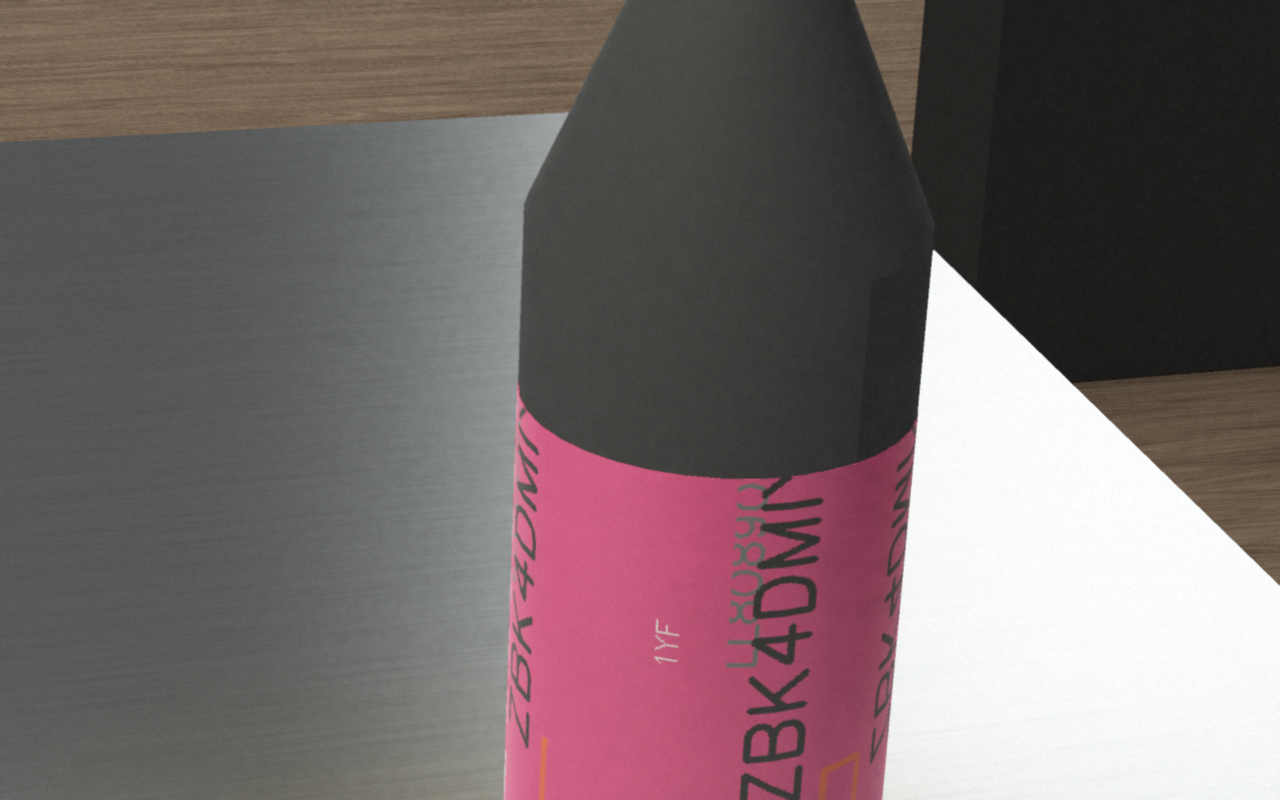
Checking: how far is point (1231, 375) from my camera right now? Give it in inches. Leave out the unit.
110.9
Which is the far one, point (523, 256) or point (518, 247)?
point (518, 247)
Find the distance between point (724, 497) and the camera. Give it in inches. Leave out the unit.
21.1
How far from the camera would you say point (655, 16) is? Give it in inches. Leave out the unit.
20.7
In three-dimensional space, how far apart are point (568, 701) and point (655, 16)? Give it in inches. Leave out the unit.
5.2
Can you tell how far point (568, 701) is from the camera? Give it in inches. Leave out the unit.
22.2
